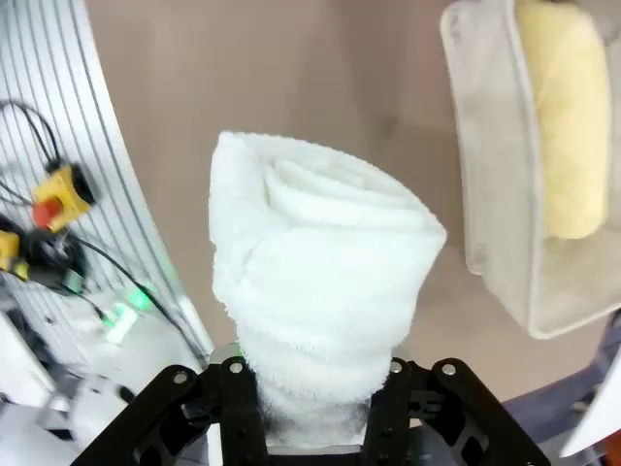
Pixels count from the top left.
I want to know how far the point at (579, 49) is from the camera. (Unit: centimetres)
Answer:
17.9 cm
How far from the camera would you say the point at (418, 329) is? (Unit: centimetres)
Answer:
40.2 cm
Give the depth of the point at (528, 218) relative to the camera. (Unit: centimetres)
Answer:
21.7 cm
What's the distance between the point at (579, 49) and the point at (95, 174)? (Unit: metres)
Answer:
0.617 m
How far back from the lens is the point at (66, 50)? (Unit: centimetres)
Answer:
38.1 cm
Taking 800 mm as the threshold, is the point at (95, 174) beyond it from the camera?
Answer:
No
